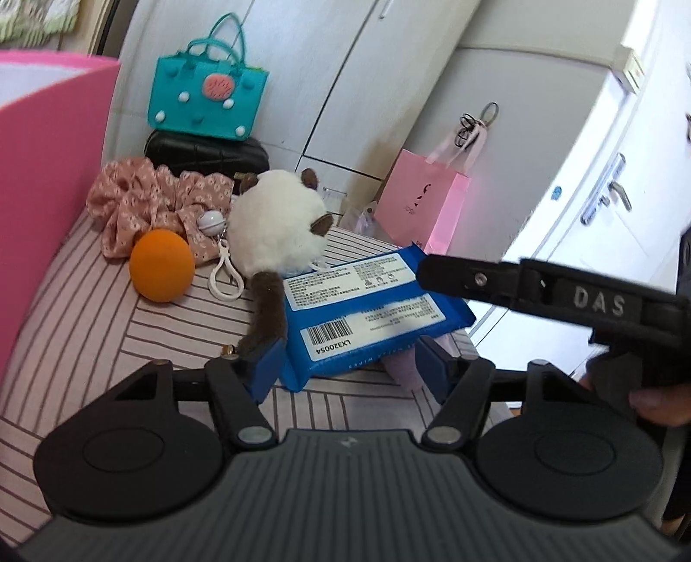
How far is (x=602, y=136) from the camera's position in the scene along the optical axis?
0.518 metres

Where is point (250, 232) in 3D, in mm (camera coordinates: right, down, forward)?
(-61, -22, 197)

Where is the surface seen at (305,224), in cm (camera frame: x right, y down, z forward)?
(-2.7, -2.7, 20.5)

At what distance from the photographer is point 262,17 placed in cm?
70.5

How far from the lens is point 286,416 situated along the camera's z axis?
0.149 metres

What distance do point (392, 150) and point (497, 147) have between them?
0.470m

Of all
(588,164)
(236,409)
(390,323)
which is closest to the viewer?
(236,409)

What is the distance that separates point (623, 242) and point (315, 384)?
3.432 feet

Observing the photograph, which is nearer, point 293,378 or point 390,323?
point 293,378

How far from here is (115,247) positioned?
0.163 metres

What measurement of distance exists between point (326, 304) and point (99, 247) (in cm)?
16.1

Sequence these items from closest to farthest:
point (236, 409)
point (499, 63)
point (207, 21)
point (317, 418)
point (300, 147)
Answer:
point (236, 409) → point (317, 418) → point (207, 21) → point (499, 63) → point (300, 147)

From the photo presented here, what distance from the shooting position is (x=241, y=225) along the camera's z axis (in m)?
0.201

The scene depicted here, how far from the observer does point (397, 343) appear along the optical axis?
183 mm

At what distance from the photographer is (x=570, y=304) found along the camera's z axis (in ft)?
0.335

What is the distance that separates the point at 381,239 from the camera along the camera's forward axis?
1.127 meters

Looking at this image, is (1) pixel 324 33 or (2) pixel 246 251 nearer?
(2) pixel 246 251

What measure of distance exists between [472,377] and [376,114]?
109.2 centimetres

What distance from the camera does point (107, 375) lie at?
0.115 metres

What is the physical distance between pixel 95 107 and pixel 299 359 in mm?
213

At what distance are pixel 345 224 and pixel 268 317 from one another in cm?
106.2

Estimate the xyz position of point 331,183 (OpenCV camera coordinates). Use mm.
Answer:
(-60, -306, 1151)

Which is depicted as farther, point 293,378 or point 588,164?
point 588,164
